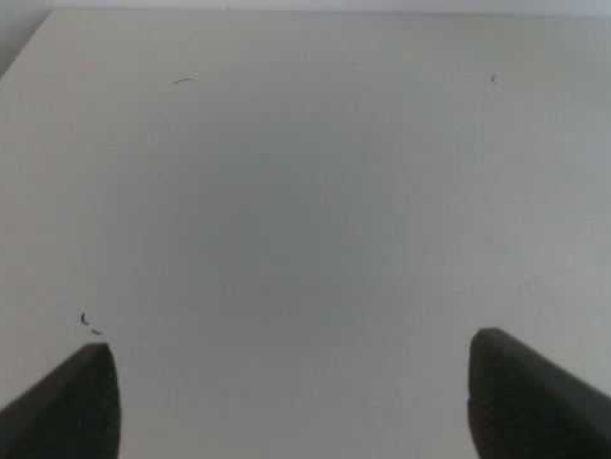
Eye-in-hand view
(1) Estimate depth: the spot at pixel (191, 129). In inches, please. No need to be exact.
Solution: About 16 inches.
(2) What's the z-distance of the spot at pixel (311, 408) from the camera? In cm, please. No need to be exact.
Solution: Looks like 25 centimetres.
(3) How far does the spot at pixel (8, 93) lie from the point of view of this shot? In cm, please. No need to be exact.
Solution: That's 44 centimetres.
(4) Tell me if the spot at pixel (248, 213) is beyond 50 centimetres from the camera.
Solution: no
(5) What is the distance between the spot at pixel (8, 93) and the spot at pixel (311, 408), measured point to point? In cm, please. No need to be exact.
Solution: 35 centimetres
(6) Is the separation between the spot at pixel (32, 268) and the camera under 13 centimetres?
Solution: no
